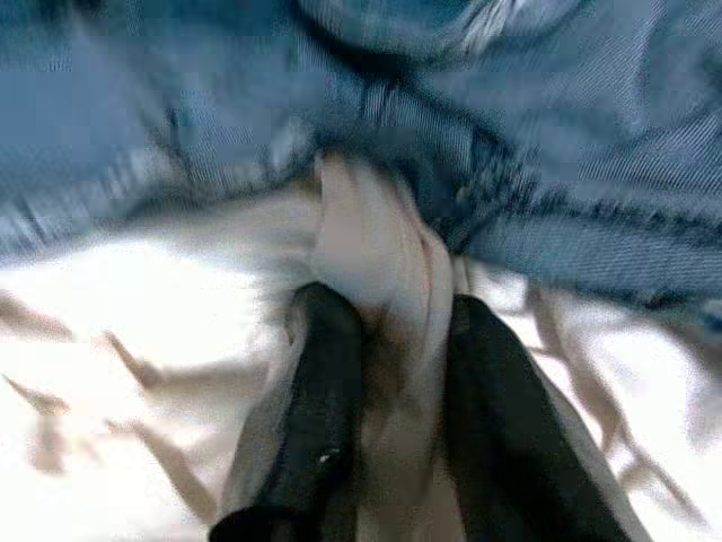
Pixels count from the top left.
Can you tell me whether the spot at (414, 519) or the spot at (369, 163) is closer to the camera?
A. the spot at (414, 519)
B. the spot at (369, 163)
A
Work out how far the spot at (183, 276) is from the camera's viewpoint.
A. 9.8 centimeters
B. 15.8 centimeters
A
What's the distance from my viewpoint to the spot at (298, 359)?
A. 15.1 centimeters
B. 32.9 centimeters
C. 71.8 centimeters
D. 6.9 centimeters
D
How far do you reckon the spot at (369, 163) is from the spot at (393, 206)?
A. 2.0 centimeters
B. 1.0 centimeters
A
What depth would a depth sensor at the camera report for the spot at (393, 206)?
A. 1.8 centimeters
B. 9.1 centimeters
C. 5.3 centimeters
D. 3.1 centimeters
B
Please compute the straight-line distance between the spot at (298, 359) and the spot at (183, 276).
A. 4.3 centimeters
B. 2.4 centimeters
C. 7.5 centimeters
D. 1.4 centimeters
A
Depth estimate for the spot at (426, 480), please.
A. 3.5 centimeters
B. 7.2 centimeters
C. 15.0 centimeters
B
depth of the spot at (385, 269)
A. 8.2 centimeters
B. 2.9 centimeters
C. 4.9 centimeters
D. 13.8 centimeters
A
